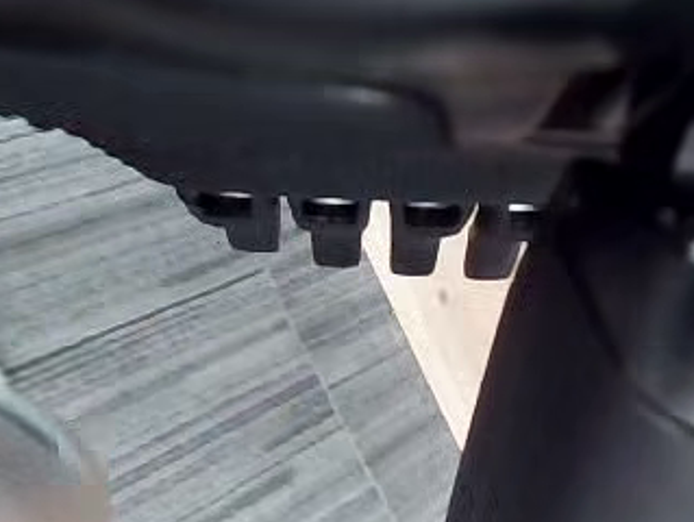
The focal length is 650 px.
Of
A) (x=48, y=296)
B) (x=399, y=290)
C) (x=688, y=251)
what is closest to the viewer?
(x=688, y=251)

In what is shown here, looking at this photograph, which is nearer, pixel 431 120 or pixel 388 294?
pixel 431 120

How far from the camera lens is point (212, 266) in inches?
24.74

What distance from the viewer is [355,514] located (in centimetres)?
63.1

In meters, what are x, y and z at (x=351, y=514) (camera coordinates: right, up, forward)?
(0.003, -0.257, 0.630)

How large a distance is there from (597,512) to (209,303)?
591 mm

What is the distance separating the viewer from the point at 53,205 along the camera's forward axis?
0.58 m

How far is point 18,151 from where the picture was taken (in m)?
0.58

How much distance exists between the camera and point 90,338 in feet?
1.86

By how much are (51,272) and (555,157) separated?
57.5 centimetres

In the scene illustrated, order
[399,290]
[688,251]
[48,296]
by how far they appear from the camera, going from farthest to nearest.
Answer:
1. [399,290]
2. [48,296]
3. [688,251]

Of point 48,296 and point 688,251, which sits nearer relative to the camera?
point 688,251

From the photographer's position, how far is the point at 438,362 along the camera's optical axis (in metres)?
0.68

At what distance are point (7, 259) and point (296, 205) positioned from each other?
1.715 ft

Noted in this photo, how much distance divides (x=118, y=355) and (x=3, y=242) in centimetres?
12.8

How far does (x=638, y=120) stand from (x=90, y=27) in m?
0.04

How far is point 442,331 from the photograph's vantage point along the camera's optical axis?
663 mm

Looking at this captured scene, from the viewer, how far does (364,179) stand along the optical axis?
0.07 metres

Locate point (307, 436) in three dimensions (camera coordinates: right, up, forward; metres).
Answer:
(-0.040, -0.175, 0.630)

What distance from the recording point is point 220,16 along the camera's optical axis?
0.157 feet

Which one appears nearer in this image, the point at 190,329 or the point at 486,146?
the point at 486,146

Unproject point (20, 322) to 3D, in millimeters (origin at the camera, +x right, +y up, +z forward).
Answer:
(-268, -53, 549)

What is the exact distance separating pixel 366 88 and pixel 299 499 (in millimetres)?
613
